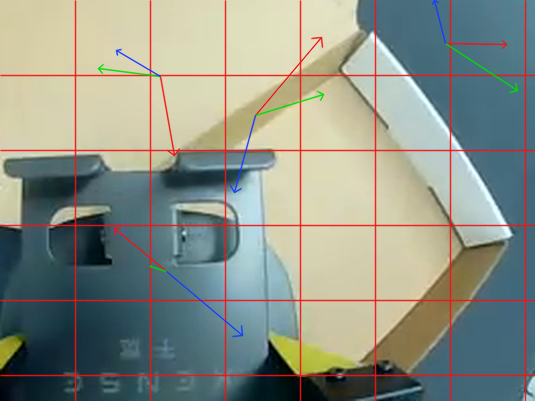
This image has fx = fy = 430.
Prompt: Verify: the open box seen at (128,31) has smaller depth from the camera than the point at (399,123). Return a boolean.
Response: True

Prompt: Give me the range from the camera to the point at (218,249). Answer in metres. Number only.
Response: 0.113

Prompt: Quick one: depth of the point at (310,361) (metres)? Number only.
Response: 0.099

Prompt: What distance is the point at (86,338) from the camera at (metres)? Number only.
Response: 0.095

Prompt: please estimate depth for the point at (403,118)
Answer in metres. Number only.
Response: 0.243

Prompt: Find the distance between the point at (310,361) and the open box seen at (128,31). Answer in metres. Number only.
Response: 0.151

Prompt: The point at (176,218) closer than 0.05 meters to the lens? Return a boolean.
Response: False

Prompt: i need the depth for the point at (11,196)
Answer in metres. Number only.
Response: 0.148

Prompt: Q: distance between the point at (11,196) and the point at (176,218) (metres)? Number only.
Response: 0.089

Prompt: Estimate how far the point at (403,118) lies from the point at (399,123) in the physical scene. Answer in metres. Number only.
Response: 0.005

